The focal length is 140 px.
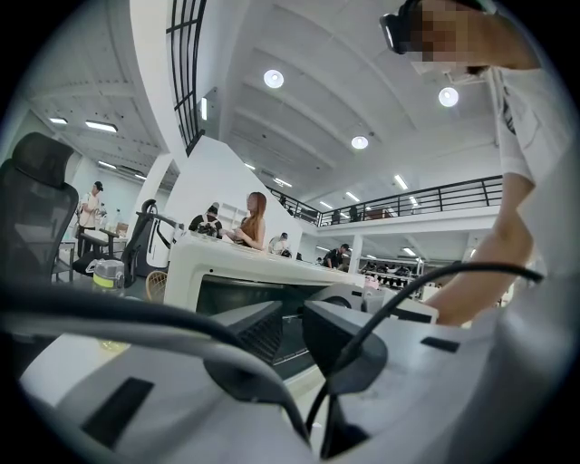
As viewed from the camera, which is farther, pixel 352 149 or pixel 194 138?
pixel 352 149

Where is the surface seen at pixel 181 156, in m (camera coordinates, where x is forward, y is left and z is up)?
(2.564, 2.727, 1.901)

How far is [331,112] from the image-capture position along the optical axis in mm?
3508

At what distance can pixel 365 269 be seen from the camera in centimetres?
398.7

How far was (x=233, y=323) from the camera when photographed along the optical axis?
64 millimetres

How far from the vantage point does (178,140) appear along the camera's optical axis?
210.6cm

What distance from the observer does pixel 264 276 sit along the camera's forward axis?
14.4 centimetres

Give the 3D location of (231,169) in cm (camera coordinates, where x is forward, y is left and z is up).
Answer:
(345.0, 169.8, 177.5)

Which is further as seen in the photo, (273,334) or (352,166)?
(352,166)

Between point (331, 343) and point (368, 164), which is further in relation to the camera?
point (368, 164)

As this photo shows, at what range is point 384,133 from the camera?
11.385 feet

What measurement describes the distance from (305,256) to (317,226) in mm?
1642

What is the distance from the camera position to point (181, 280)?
8.9 centimetres

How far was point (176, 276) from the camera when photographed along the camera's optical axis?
0.284 feet

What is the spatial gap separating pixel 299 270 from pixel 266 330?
0.102 m

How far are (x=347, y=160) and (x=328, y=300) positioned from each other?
20.109 ft

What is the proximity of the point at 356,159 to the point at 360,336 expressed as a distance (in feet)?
20.050

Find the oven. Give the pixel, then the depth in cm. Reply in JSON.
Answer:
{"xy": [227, 272], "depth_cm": 11.9}
